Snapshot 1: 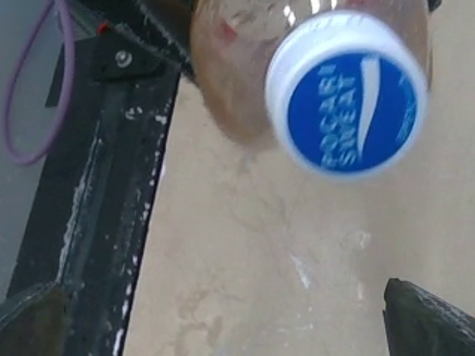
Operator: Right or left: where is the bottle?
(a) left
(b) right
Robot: (b) right
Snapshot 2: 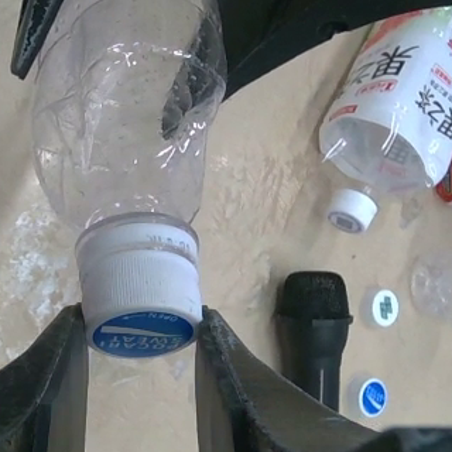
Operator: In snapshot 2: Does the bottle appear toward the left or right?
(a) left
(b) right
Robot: (a) left
